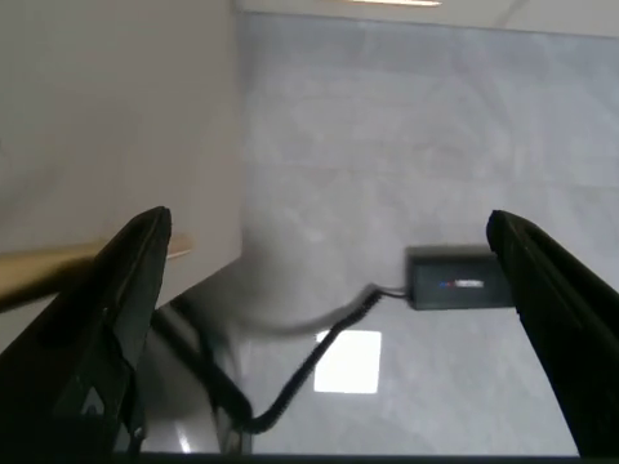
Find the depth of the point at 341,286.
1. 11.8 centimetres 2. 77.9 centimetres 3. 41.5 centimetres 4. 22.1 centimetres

2

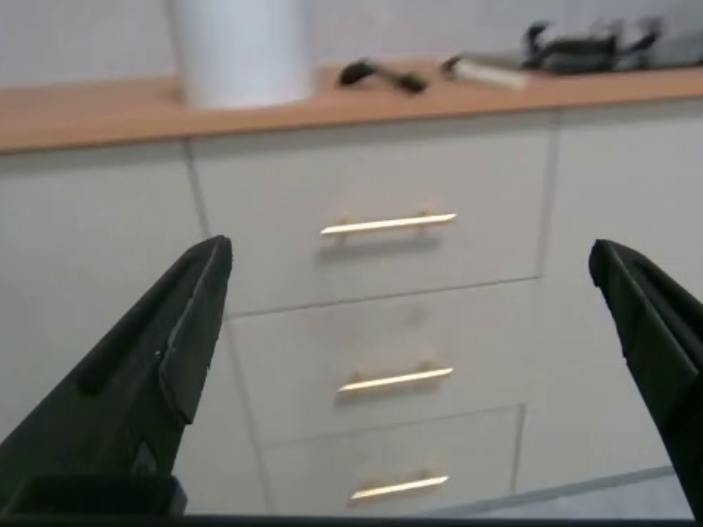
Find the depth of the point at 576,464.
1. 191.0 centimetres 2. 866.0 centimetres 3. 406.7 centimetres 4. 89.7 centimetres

4

